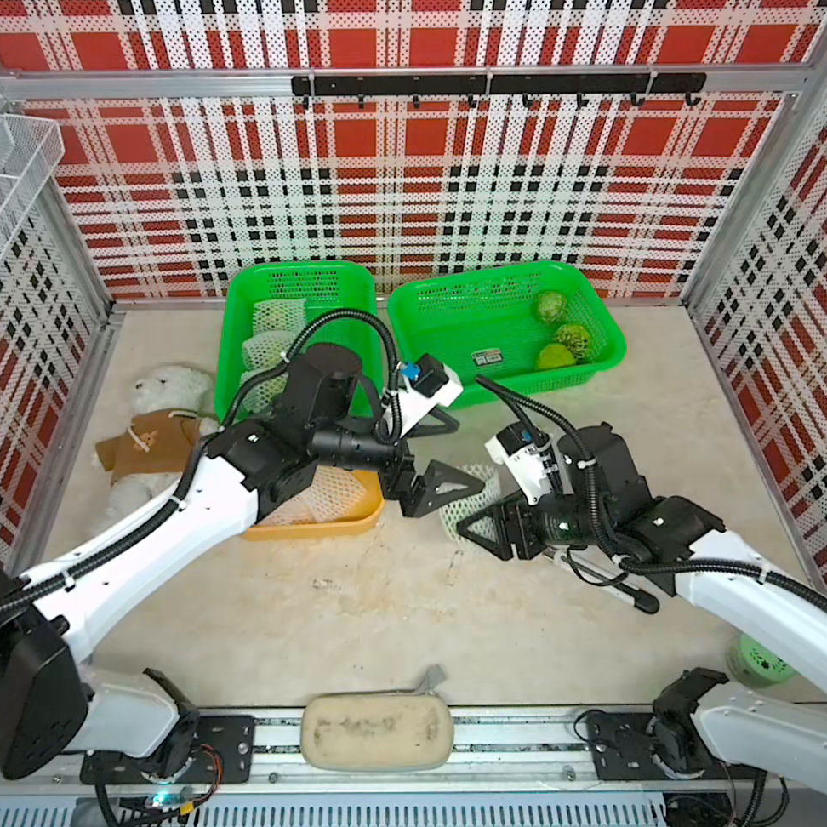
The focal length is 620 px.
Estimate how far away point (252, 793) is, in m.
0.738
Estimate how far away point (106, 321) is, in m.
1.250
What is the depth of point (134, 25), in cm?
86.3
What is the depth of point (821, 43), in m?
0.873
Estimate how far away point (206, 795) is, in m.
0.717
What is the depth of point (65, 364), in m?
1.147
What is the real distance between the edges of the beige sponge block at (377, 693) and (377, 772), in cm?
8.3
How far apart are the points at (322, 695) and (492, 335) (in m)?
0.647
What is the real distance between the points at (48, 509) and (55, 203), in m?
0.510
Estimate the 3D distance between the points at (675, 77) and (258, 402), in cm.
76.7
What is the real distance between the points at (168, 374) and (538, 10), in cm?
77.8
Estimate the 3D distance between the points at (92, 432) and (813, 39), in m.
1.253
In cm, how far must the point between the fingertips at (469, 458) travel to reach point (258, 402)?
24.2
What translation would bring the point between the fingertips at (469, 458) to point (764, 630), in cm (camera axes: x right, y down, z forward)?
20.7, 10.8, -19.1
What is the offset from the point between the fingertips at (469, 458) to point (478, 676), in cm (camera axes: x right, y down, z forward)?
3.0, 30.0, 11.4
